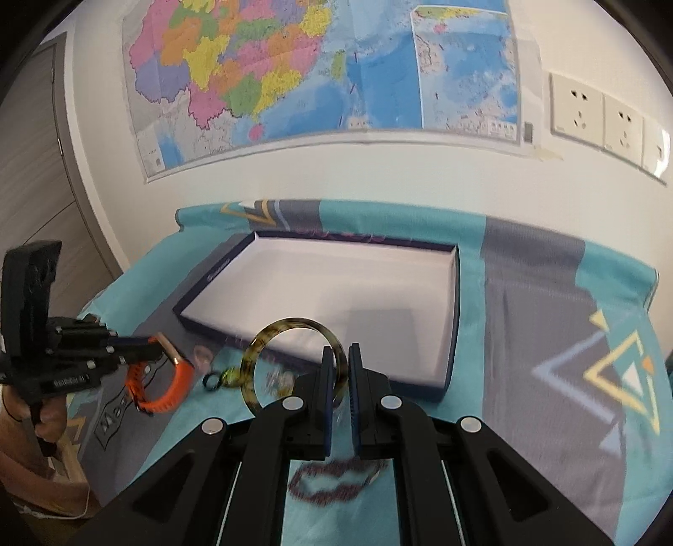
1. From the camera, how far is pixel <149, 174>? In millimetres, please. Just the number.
557
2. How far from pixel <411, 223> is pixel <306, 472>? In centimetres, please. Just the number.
32.6
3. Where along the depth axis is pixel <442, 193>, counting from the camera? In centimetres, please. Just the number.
32.3
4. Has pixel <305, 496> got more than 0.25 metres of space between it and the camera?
no
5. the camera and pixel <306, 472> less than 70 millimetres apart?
no
